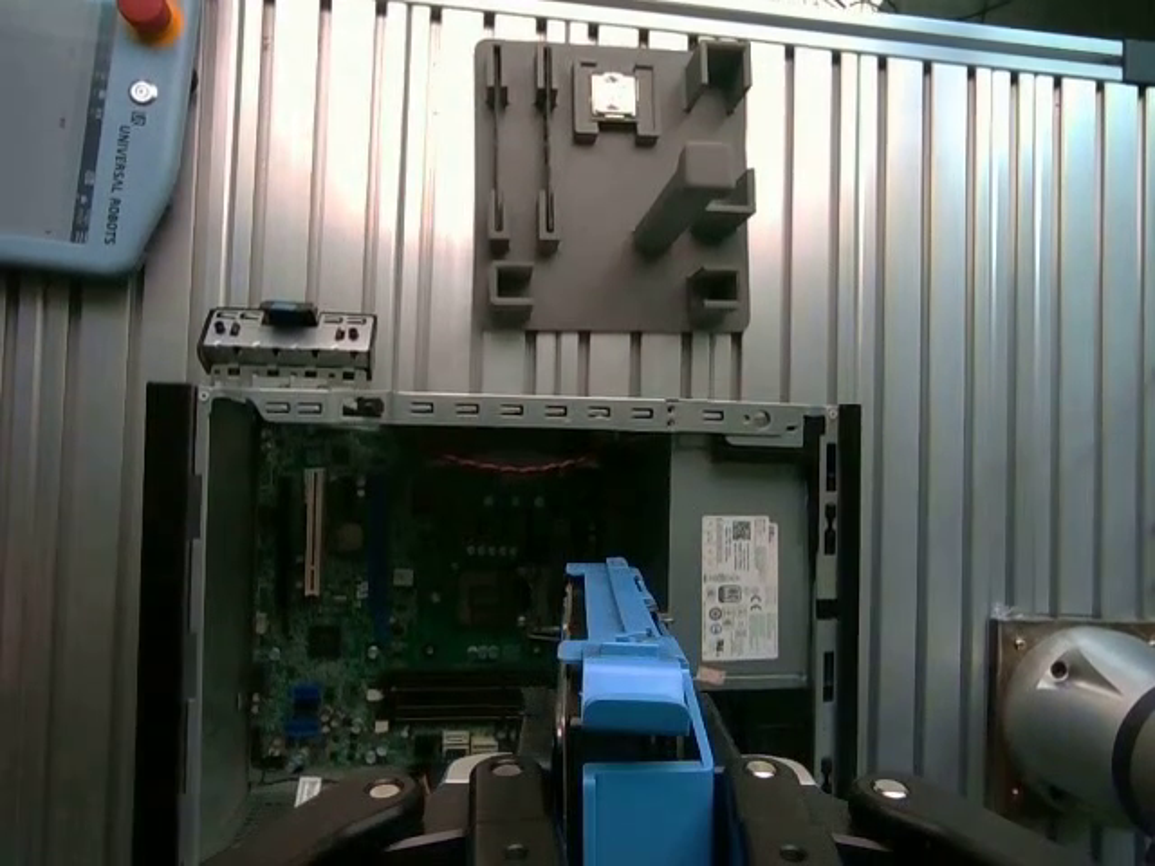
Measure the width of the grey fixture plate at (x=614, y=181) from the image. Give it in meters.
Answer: 0.205 meters
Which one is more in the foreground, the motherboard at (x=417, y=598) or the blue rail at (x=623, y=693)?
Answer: the blue rail
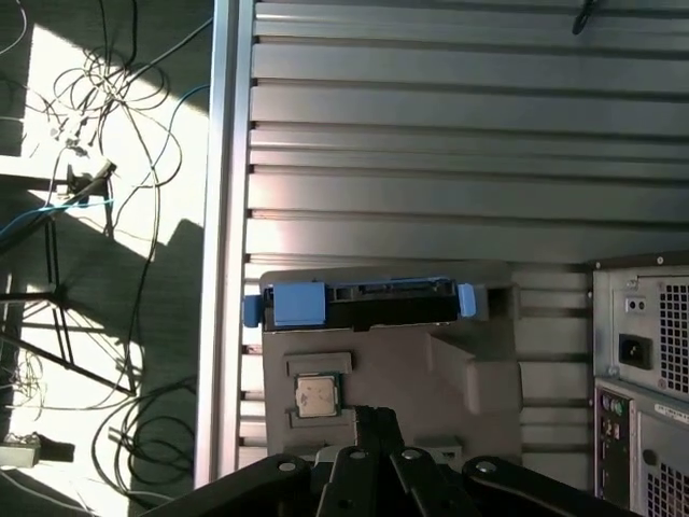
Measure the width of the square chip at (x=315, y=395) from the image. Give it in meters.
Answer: 0.035 meters
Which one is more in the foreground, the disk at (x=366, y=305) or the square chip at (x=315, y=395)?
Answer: the disk
